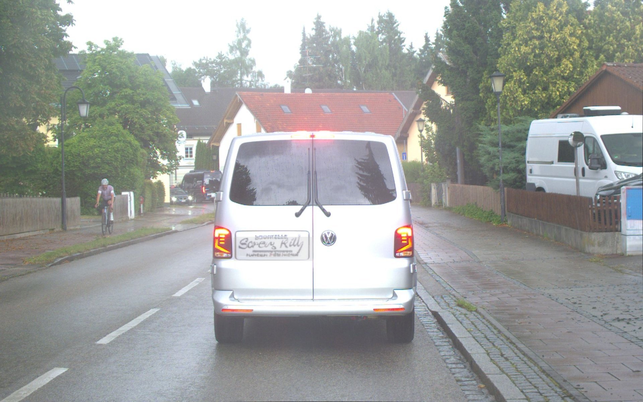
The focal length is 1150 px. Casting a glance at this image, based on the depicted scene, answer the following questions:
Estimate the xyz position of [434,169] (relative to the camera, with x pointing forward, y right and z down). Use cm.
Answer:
(6105, 615, -145)

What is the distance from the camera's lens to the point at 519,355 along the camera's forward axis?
935 centimetres

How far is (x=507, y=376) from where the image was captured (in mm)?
8438

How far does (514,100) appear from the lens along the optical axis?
112ft

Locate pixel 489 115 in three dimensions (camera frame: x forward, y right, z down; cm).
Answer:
(3810, 564, -268)

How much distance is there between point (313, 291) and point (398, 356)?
91cm

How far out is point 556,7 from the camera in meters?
36.2

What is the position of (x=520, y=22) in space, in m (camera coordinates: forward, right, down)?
(36.76, 6.45, -5.53)

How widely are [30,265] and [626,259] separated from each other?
36.1 ft

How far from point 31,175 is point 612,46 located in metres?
25.6

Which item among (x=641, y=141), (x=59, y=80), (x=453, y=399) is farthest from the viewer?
(x=59, y=80)

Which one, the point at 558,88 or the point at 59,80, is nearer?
the point at 59,80

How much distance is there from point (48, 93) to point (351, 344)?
65.1ft

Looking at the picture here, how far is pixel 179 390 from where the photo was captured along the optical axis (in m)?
8.57

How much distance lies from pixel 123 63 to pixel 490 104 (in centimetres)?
2772

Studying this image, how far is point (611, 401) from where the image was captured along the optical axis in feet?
24.4

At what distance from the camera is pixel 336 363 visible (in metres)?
9.73

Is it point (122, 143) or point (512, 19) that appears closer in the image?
point (512, 19)

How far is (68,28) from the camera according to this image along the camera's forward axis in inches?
1267

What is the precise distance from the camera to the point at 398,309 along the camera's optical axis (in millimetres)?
9807

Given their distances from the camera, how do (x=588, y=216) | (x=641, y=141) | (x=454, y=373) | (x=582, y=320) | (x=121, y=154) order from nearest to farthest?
(x=454, y=373)
(x=582, y=320)
(x=588, y=216)
(x=641, y=141)
(x=121, y=154)

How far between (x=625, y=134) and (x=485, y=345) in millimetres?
16943
